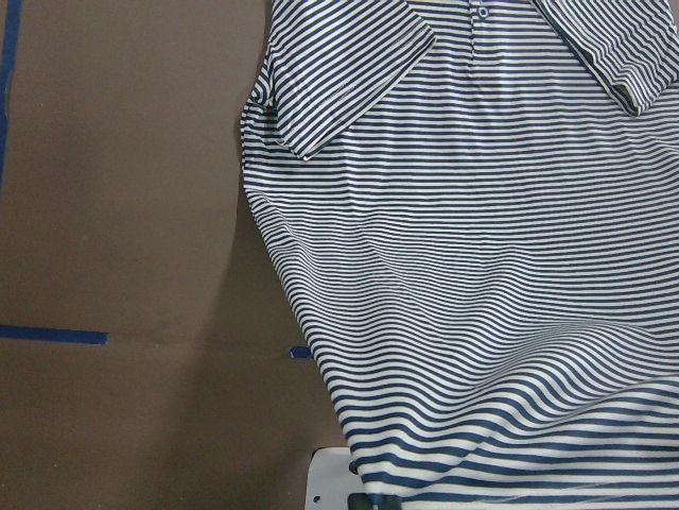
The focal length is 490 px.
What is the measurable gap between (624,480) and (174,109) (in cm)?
38.3

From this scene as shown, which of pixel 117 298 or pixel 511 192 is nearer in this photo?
pixel 117 298

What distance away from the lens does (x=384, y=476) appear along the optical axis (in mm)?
191

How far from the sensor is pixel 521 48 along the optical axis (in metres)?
0.45

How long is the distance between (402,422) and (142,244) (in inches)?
10.71

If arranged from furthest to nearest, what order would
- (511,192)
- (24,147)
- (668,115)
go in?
1. (668,115)
2. (511,192)
3. (24,147)

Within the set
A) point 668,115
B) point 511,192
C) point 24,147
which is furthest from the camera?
point 668,115

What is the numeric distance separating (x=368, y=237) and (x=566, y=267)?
0.18 m

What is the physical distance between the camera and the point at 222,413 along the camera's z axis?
16.24 inches

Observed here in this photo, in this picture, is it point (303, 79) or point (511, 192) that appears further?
point (511, 192)

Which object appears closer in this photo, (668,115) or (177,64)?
(177,64)

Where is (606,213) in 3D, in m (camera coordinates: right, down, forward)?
(0.251, -0.042, 0.464)

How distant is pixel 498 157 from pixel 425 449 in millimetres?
315

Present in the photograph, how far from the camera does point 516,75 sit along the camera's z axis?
1.466 feet

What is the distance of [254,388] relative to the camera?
417 mm

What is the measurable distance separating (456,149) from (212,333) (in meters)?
0.26

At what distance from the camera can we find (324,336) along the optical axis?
0.876 ft

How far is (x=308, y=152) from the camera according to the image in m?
0.41

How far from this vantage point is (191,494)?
1.340 feet

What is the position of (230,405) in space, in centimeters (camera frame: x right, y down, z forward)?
(-9.2, 12.3, 41.4)

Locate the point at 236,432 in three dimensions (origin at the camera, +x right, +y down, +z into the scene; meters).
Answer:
(-0.087, 0.147, 0.415)

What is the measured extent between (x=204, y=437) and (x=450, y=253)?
25.8 cm

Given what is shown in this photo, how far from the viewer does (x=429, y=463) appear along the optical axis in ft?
0.66
